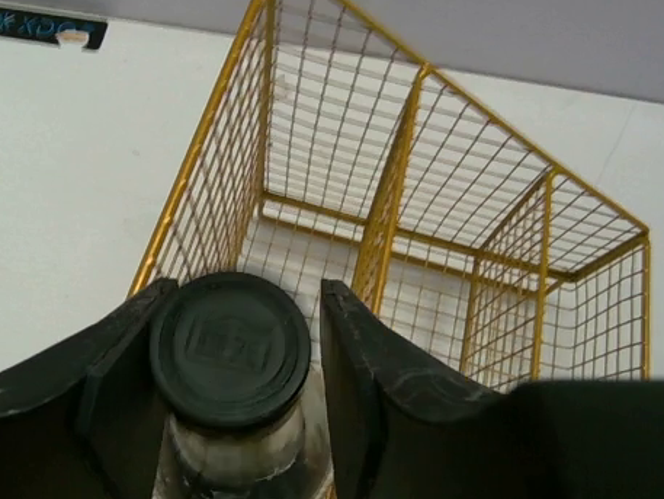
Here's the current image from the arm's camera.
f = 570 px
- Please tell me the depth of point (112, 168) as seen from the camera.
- 423 millimetres
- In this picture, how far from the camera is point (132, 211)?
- 412 millimetres
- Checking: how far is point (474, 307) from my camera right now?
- 421 millimetres
